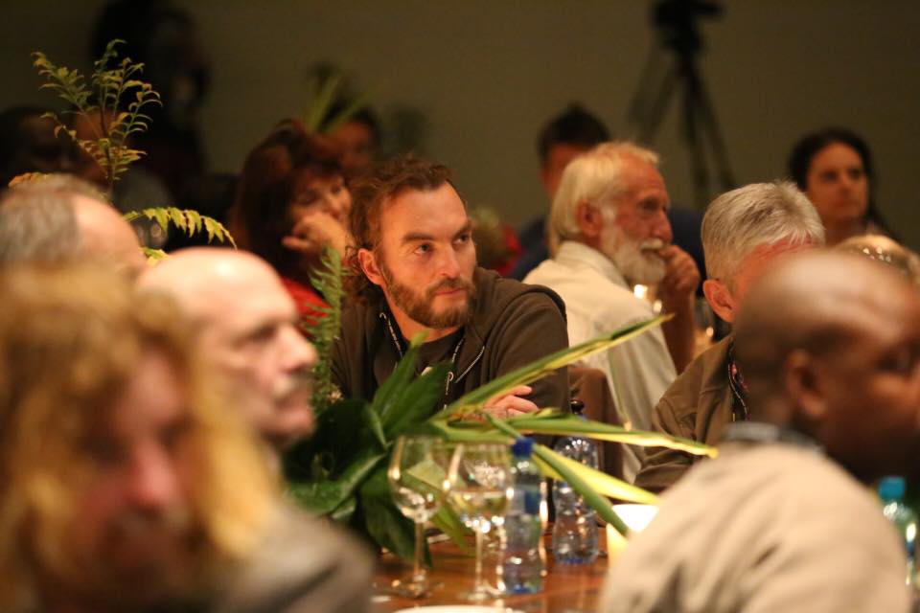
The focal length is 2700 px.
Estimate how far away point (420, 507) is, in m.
3.978
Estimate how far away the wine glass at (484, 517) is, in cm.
396.3
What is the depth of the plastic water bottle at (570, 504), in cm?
462.6
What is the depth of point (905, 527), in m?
4.310
